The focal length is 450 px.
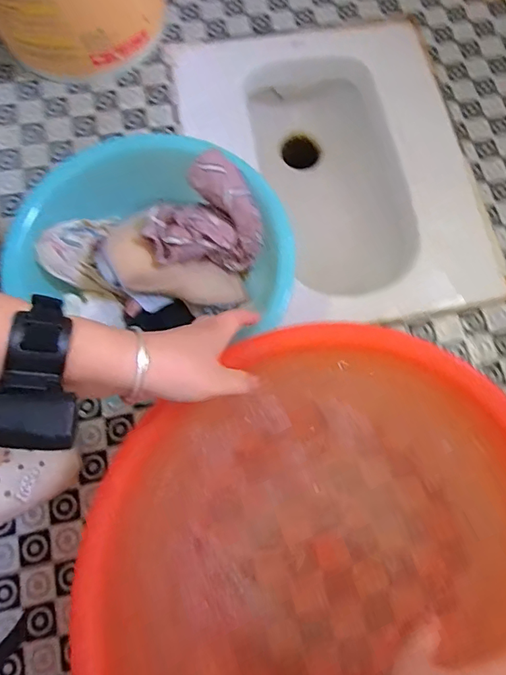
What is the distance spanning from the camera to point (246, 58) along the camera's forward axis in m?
0.694

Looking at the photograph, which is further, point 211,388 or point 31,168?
point 31,168

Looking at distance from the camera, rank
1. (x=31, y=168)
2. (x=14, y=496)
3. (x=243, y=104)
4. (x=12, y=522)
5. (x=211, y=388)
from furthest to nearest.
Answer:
1. (x=243, y=104)
2. (x=31, y=168)
3. (x=12, y=522)
4. (x=14, y=496)
5. (x=211, y=388)

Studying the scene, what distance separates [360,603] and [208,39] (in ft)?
2.656

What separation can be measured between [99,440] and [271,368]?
230 mm

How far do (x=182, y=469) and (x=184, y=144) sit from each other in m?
0.369

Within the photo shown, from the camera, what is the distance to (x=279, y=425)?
0.512 metres

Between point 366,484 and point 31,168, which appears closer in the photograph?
point 366,484

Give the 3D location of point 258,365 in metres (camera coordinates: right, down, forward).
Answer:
(0.008, 0.028, 0.497)

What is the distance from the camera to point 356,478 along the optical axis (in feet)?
1.694

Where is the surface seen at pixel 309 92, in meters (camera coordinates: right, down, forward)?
(0.097, -0.418, 0.732)

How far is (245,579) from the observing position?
489 mm

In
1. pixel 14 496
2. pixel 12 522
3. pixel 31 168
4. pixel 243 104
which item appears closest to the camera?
pixel 14 496

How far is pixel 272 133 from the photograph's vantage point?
2.518 feet

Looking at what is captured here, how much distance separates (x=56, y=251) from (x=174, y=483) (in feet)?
0.933

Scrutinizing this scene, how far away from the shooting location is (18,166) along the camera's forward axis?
2.104 feet

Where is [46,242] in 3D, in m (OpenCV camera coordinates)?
(-0.225, -0.107, 0.513)

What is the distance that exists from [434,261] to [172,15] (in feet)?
1.863

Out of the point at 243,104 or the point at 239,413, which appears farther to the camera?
the point at 243,104

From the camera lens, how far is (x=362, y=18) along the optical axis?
687mm

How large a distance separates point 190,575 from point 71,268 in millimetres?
354

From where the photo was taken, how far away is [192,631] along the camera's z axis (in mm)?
467

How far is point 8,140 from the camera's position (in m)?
0.652
